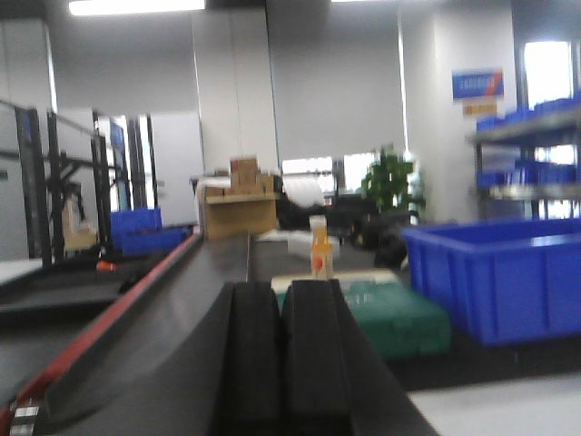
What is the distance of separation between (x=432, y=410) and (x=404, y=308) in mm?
185

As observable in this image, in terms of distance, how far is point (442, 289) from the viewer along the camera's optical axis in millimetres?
943

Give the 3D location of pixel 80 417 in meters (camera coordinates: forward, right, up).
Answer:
(0.705, -0.313, -0.340)

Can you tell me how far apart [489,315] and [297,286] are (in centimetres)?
81.1

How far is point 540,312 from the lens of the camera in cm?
81.8

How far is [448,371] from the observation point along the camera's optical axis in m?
0.77

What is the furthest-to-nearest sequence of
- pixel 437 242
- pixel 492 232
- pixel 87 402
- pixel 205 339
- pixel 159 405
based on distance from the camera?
1. pixel 492 232
2. pixel 437 242
3. pixel 87 402
4. pixel 205 339
5. pixel 159 405

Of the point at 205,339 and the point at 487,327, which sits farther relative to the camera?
the point at 487,327

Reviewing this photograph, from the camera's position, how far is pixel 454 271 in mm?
883

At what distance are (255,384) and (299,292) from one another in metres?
0.03

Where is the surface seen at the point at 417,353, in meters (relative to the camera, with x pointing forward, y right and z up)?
(0.792, 0.240, -0.271)

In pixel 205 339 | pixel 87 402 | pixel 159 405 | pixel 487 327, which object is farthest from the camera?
pixel 487 327

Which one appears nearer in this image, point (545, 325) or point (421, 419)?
point (421, 419)

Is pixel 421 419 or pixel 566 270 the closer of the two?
pixel 421 419

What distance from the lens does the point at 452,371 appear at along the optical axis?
2.533 ft

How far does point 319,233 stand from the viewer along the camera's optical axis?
1259mm

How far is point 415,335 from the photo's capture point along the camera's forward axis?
791mm

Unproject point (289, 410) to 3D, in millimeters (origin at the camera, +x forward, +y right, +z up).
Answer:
(78, 1, -36)

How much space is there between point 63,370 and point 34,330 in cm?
75.5

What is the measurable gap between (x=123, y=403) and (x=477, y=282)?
0.84 meters

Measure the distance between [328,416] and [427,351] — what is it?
79.3 centimetres

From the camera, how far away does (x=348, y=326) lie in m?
0.10

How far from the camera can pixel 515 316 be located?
81.4 cm
